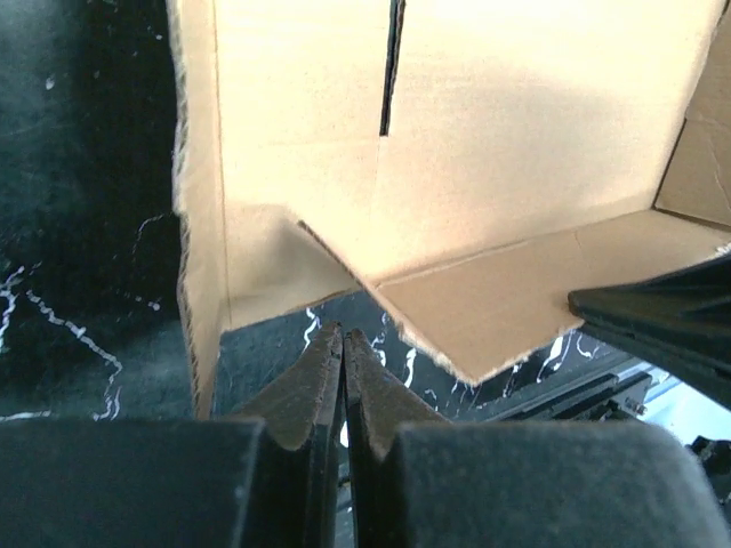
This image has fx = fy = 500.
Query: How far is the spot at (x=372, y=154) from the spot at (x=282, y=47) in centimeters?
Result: 5
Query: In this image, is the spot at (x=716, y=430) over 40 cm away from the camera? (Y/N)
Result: Y
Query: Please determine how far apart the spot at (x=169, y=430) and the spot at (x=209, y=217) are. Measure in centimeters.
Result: 12
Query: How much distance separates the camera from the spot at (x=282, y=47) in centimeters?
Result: 14
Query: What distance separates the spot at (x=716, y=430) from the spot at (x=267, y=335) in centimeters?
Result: 67
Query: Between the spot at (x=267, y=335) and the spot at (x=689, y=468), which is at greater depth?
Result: spot at (x=267, y=335)
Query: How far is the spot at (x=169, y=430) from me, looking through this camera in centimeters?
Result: 3
